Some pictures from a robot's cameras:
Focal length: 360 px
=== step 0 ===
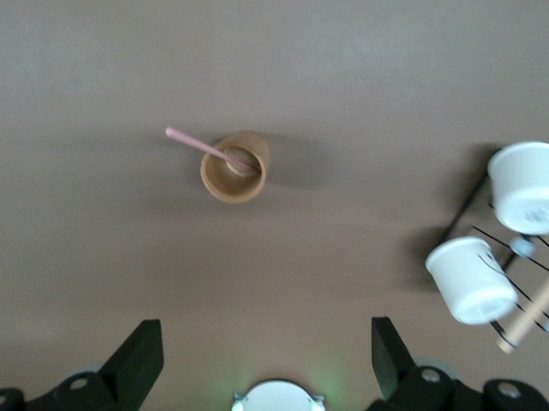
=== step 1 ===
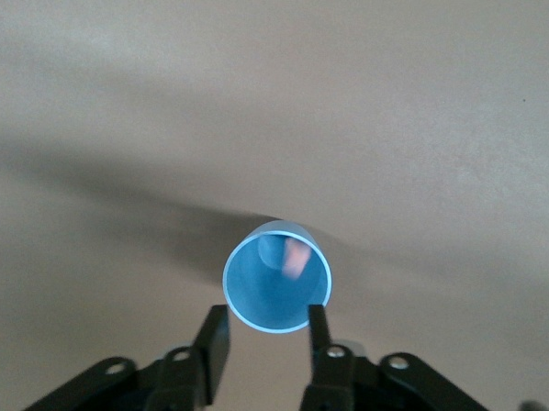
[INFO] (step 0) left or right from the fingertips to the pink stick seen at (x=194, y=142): left
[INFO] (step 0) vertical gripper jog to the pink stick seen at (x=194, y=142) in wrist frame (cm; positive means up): 8.8
